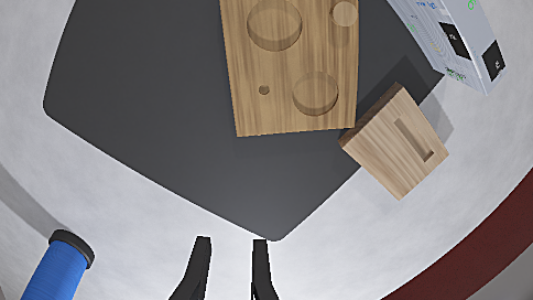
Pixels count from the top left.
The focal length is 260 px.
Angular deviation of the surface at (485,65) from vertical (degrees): 90
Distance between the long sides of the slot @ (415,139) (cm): 1.7
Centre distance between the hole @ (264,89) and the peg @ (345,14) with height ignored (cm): 9.7
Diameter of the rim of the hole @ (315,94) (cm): 4.4
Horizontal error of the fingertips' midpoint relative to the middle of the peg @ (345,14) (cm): 14.0
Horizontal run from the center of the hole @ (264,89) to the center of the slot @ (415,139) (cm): 17.7
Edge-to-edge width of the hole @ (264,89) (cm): 1.0
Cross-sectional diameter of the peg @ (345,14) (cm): 2.2
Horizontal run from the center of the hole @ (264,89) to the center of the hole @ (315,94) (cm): 4.8
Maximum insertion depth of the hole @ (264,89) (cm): 0.4
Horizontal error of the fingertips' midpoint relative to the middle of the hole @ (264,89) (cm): 4.4
